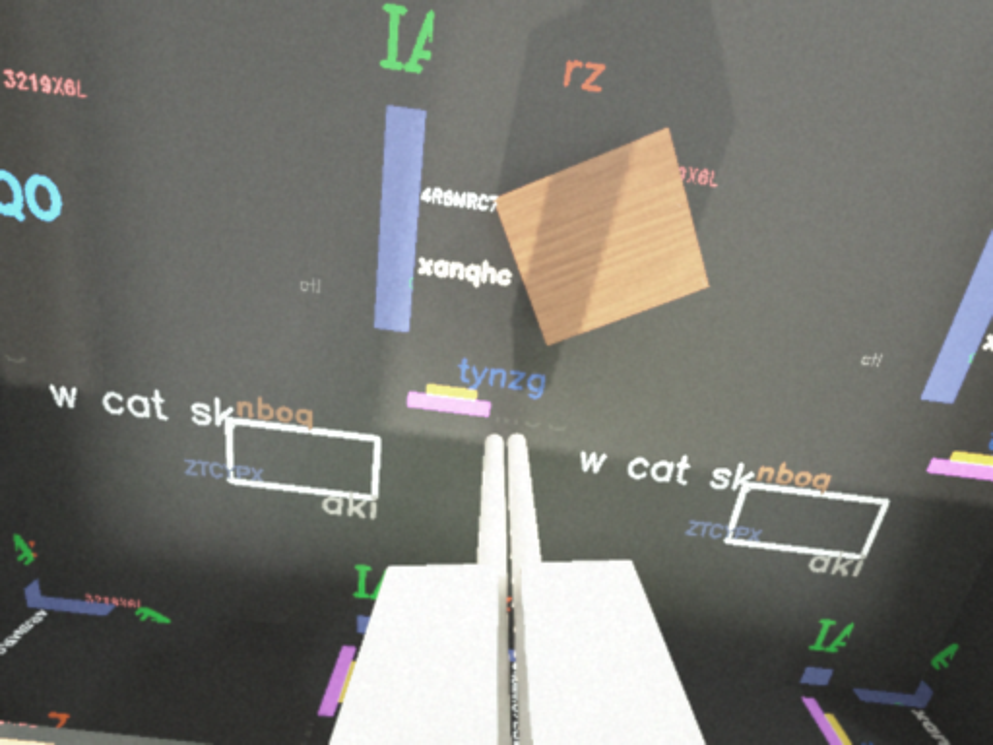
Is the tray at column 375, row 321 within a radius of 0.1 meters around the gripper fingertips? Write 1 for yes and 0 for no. 1
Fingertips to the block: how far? That's about 0.060 meters.
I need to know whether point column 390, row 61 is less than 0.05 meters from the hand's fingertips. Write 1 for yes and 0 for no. 0
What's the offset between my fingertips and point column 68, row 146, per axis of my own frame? Roughly 0.100 meters left, 0.076 meters up and 0.012 meters forward.
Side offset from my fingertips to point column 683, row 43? Around 0.037 meters right.
